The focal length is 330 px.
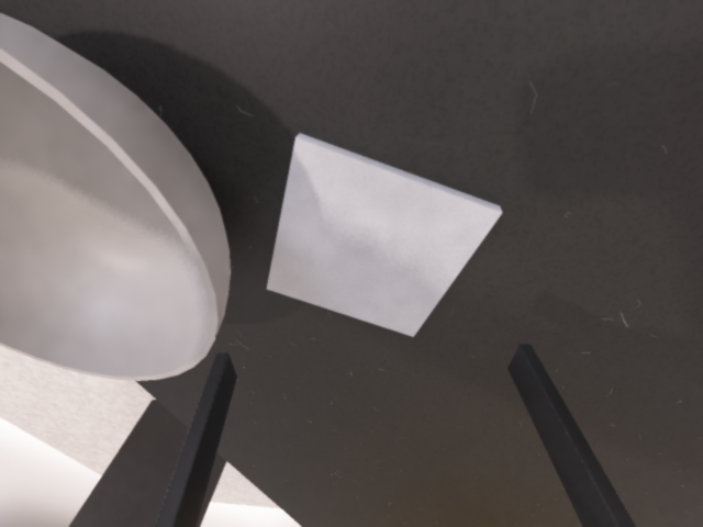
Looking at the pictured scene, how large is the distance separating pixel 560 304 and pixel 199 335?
168 mm

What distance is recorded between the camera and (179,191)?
0.091 meters

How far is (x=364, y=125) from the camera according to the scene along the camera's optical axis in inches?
4.71

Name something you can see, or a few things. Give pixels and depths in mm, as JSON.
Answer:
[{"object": "tile", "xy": [371, 236], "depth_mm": 143}, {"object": "bowl", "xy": [99, 223], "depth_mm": 164}]

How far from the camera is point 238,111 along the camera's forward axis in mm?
123

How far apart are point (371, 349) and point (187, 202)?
14.2cm

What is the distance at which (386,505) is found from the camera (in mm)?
378

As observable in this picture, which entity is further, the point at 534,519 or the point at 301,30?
the point at 534,519

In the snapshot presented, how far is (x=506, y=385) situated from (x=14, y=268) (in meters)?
0.272

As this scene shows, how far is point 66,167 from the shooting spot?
146mm

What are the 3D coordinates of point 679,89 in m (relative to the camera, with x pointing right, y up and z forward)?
(0.099, 0.053, 0.099)

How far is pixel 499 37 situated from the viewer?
3.86 inches

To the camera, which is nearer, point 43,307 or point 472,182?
point 472,182

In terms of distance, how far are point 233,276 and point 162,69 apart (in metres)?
0.098

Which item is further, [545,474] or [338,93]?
[545,474]

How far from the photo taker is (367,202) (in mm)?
133

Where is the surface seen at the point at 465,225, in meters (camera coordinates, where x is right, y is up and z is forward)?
(0.046, 0.015, 0.133)

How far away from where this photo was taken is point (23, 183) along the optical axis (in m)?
0.150
